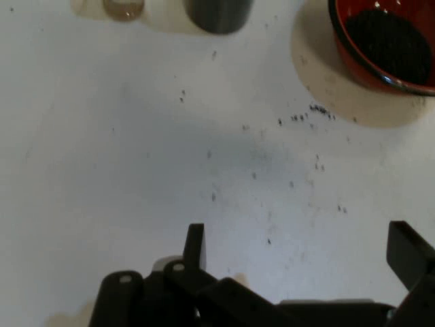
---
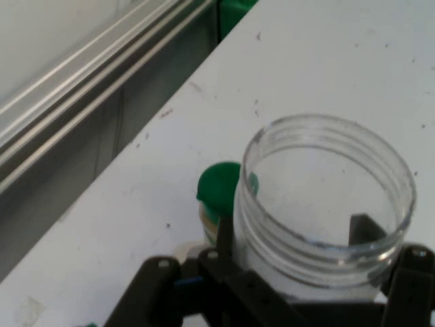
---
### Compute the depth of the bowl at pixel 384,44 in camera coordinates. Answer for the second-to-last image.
393 millimeters

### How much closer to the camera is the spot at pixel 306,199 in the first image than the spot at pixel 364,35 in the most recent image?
169 millimeters

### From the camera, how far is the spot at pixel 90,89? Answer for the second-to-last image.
363 millimeters

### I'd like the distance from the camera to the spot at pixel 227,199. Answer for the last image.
240 millimeters

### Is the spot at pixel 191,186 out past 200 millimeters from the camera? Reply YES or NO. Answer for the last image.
YES

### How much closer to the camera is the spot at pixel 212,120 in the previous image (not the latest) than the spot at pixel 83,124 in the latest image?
265 millimeters

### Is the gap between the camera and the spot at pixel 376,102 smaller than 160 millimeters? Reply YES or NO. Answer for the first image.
NO

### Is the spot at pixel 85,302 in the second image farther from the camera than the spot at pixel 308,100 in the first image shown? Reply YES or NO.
NO

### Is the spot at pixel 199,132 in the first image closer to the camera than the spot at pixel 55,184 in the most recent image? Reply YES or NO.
YES

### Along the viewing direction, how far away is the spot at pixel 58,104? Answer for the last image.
490 millimeters

